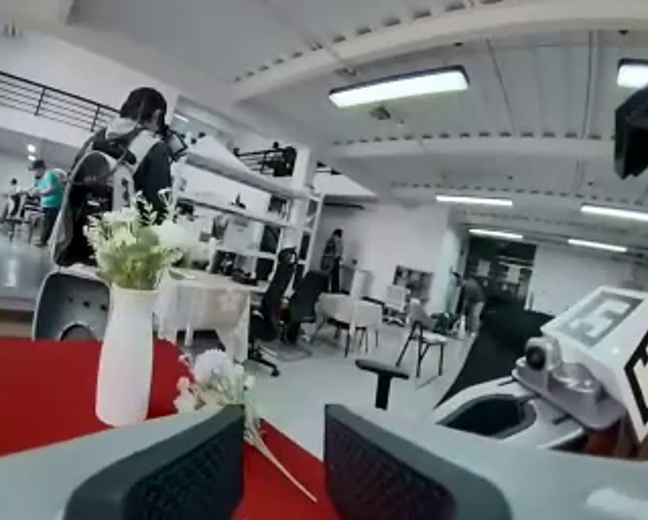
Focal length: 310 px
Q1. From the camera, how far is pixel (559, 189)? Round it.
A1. 4.1 m.

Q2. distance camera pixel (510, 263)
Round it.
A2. 5.1 m.

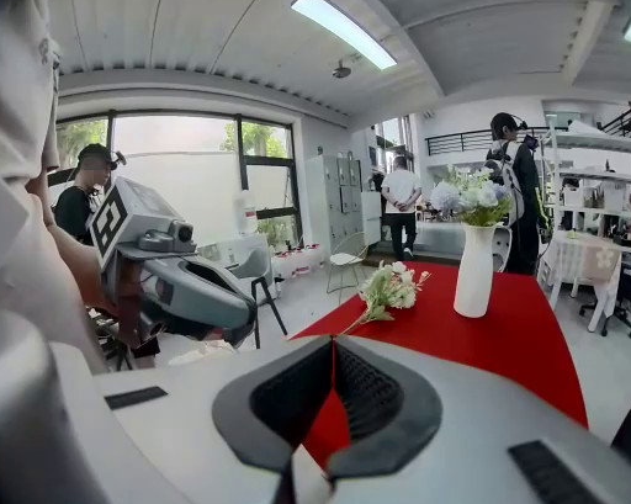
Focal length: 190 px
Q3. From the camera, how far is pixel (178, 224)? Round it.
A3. 0.2 m.

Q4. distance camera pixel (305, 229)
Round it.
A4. 3.2 m.

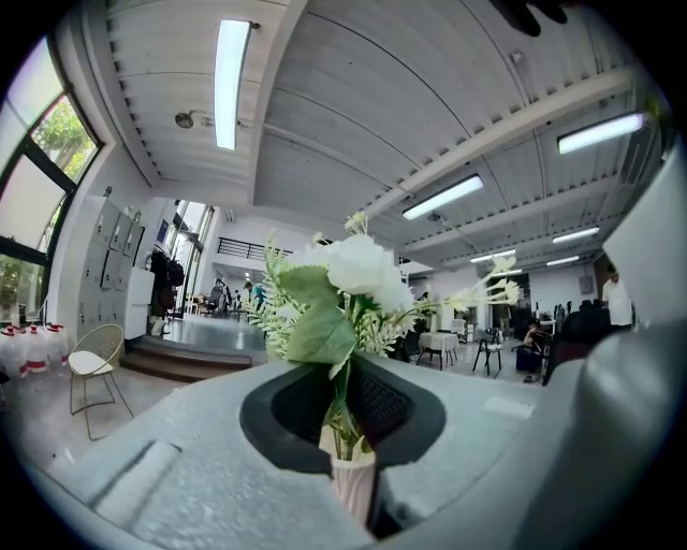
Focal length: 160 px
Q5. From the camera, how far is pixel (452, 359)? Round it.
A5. 2.9 m.

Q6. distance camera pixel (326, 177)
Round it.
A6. 2.1 m.

